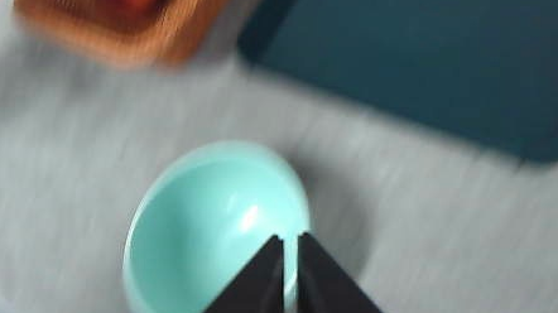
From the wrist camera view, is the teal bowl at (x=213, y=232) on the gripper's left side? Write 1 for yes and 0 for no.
1
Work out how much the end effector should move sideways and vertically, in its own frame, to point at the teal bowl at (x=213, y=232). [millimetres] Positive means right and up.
[-53, -151]
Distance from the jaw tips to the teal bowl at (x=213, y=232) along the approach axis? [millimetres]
242
